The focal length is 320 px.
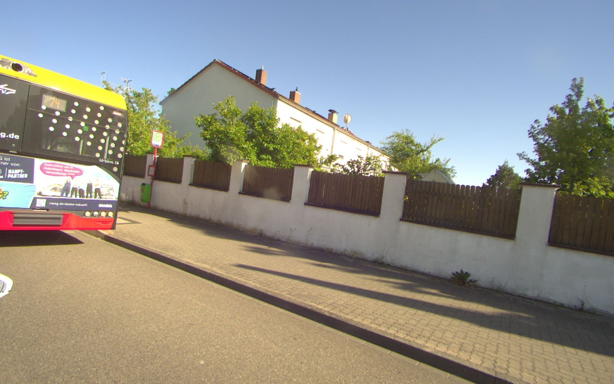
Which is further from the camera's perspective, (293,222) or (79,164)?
(293,222)

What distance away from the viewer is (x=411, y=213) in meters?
7.13

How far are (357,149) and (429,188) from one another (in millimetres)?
18161

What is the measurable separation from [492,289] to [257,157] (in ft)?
25.9

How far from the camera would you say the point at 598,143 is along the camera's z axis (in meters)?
6.59

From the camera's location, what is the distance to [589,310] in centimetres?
529

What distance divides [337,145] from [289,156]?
408 inches

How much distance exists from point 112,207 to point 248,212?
4151 millimetres

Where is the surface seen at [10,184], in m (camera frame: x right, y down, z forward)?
(-4.62, -0.23, 4.89)

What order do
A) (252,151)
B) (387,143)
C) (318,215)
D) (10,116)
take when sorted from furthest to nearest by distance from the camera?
(387,143)
(252,151)
(318,215)
(10,116)

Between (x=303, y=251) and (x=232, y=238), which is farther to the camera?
(x=232, y=238)

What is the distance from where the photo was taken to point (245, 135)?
1134 cm

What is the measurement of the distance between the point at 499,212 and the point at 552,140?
2.28 m

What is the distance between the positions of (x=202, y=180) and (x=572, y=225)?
10.3m

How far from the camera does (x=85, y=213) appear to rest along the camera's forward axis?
5751 mm

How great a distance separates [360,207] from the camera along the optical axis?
7.82m

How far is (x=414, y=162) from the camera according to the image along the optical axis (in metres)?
15.9

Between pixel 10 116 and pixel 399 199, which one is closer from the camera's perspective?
pixel 10 116

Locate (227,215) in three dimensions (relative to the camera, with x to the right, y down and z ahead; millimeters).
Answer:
(-2639, 458, 10322)

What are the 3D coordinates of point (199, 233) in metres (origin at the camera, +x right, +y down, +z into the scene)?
(-3.09, 0.89, 8.93)

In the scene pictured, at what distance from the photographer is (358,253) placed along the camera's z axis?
7671 mm

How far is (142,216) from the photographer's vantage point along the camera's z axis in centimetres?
1071

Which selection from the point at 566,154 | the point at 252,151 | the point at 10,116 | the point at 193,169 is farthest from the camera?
the point at 193,169
